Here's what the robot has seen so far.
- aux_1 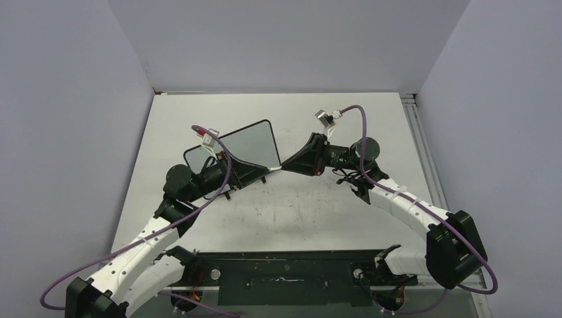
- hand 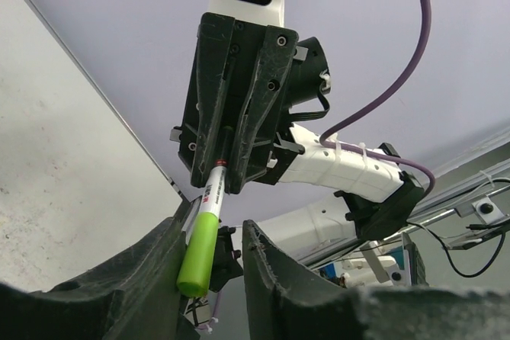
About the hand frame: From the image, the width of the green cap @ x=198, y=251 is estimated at 0.011 metres.
